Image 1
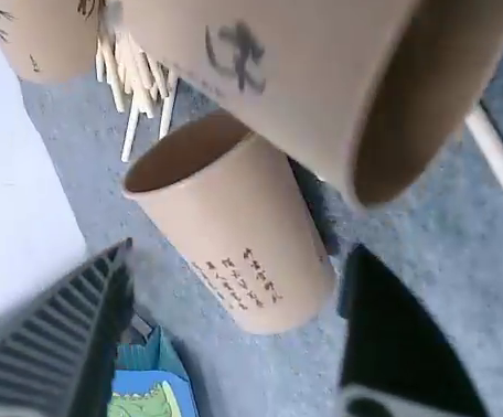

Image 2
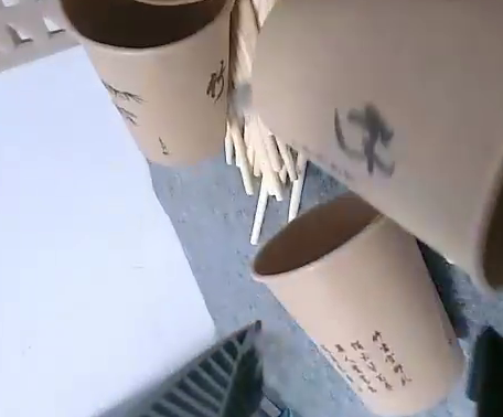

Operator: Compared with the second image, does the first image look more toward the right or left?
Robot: right
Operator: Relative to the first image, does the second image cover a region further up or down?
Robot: up
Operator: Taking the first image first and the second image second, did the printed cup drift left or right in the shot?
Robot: right
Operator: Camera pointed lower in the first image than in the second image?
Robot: yes
